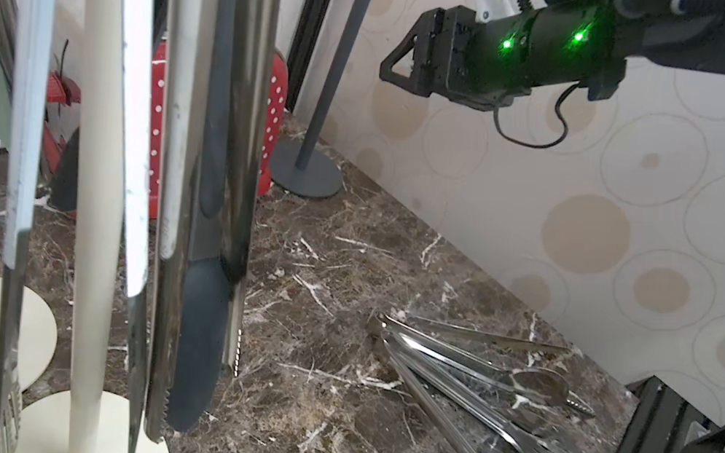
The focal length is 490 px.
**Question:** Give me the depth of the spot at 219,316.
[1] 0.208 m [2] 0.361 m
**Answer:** [1] 0.208 m

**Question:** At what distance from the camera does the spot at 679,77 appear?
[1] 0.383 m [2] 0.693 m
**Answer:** [2] 0.693 m

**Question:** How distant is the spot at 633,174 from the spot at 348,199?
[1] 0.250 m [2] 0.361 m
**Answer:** [2] 0.361 m

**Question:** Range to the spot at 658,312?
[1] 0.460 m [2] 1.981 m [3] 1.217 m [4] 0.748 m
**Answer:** [4] 0.748 m

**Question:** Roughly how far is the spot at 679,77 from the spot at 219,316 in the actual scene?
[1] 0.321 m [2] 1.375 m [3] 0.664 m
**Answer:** [3] 0.664 m

